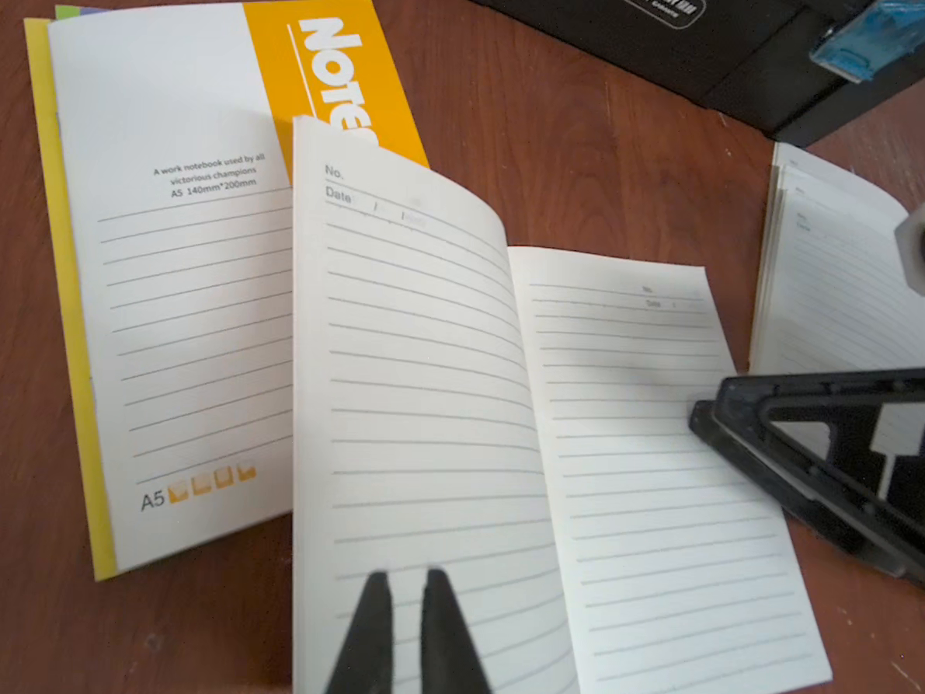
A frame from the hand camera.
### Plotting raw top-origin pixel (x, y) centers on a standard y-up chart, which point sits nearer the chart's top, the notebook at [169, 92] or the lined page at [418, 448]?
The lined page

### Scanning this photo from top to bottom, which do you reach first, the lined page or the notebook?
The notebook

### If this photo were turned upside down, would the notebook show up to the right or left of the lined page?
Right

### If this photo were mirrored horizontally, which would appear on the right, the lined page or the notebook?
The notebook

